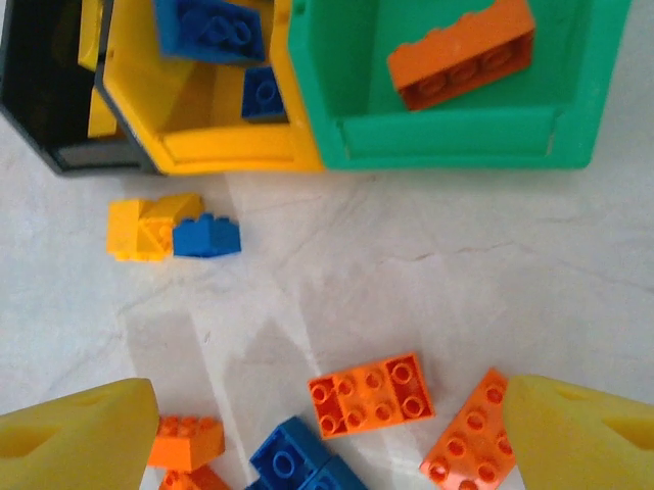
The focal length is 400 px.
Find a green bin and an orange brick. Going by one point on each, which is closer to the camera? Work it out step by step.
Green bin: at (460, 138), depth ≈ 17.5 cm
Orange brick: at (368, 393), depth ≈ 20.6 cm
Comparison: 17.5 < 20.6
Closer to the camera: green bin
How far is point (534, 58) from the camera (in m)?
0.200
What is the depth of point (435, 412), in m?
0.209
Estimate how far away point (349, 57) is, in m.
0.207
